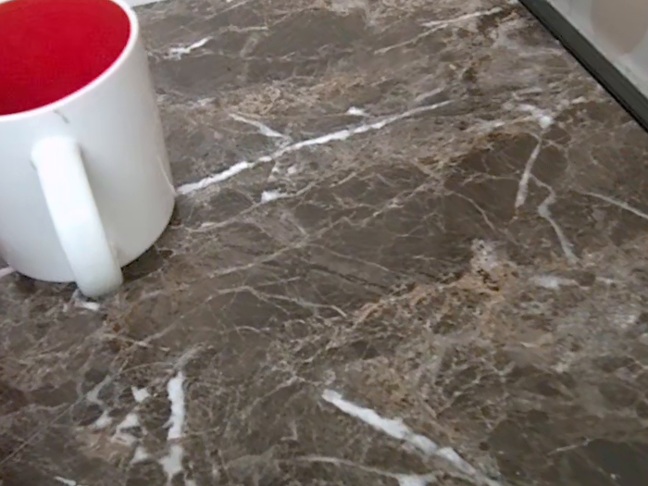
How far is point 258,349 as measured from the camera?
0.230 meters

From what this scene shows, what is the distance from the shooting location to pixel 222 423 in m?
0.209

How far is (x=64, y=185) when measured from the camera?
0.193 meters

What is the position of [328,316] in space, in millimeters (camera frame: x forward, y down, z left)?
(242, 27, 0)

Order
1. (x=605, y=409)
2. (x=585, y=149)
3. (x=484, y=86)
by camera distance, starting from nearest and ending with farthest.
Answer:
(x=605, y=409) < (x=585, y=149) < (x=484, y=86)

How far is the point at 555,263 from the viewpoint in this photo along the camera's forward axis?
261mm

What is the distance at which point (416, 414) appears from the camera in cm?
21.4

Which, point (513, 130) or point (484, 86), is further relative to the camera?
point (484, 86)

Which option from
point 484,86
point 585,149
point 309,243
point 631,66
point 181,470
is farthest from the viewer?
point 631,66

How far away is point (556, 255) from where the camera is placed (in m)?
0.263

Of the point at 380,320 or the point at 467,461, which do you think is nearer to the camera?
the point at 467,461

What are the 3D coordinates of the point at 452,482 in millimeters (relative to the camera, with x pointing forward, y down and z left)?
(198, 72, -39)

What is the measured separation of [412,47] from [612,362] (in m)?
0.203

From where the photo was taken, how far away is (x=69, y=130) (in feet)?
0.658

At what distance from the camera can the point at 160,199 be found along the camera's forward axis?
256mm

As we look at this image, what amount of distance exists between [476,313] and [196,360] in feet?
0.350

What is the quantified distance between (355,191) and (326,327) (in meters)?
0.074

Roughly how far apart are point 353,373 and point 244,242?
7.6 centimetres

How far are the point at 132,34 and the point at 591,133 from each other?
213 mm

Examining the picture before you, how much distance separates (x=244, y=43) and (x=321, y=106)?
7.6 centimetres

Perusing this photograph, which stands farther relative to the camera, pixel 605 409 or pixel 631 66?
pixel 631 66

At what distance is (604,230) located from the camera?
0.272 metres

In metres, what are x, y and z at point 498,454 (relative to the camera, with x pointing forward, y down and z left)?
(0.205, 0.065, -0.055)
